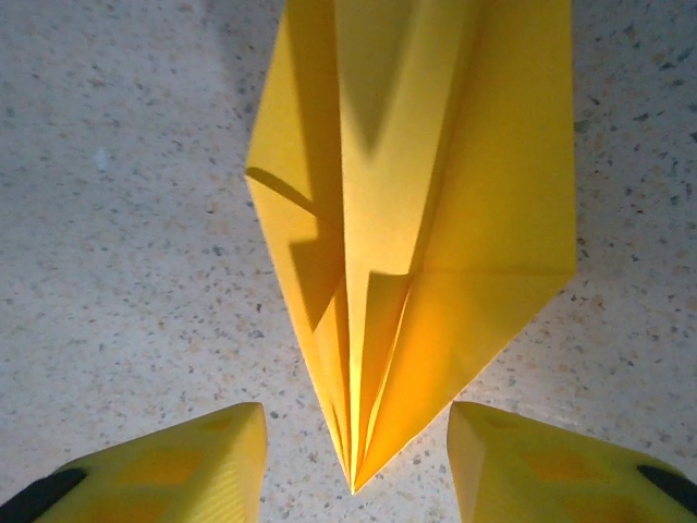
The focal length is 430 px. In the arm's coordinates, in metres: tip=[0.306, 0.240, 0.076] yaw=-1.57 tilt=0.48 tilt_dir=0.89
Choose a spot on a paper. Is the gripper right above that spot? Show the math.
Paper: pixel (410, 162)
Going straight down, the gripper lands at: (411, 351)
Error right in the picture: about 0.002 m
Error up in the picture: about 0.058 m
Picture right, in the arm's axes = (cos(yaw), sin(yaw)) = (cos(-1.57), sin(-1.57)) = (0.001, -1.000)
Picture up, in the arm's axes = (-sin(yaw), cos(yaw)) = (1.000, 0.001)
Move = error right * picture right + error up * picture up = 0.002 * (0.001, -1.000) + 0.058 * (1.000, 0.001) = (0.058, -0.002) m
Goal = tip + move = (0.306, 0.240) + (0.058, -0.002) = (0.364, 0.238) m
Length of the move = sqrt(0.058^2 + (-0.002)^2) = 0.058 m
Lined up (within 0.02 m)? 0.058 >= 0.02, so no
